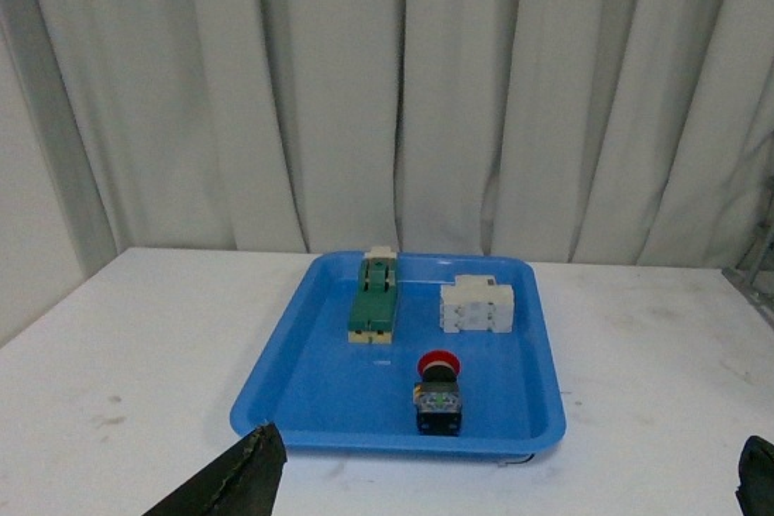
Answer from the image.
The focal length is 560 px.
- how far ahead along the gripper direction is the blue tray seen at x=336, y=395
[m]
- 0.323 m
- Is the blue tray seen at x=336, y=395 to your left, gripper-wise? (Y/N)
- Y
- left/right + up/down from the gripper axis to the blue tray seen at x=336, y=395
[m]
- left 0.111 m, down 0.247 m
